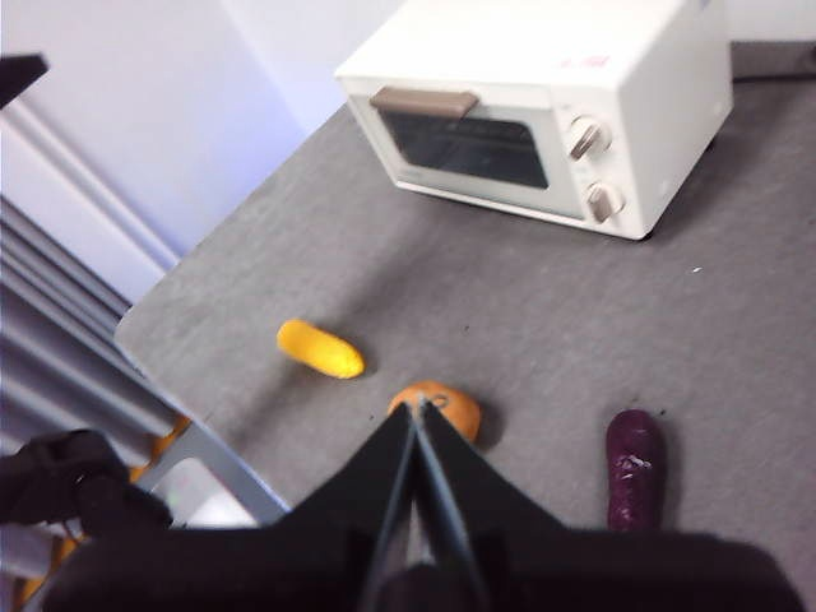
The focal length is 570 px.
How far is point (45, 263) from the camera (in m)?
1.412
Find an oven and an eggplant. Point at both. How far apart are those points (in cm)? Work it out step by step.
Oven: at (541, 107), depth ~ 51.0 cm
Eggplant: at (634, 463), depth ~ 42.7 cm
Difference in the image plane ~ 29.6 cm
Depth difference = 51.0 - 42.7 = 8.3 cm
Total distance = sqrt(difference in the image plane**2 + depth difference**2) = sqrt(29.6**2 + 8.3**2) = 30.7 cm
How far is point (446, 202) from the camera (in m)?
0.772
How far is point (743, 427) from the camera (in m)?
0.451
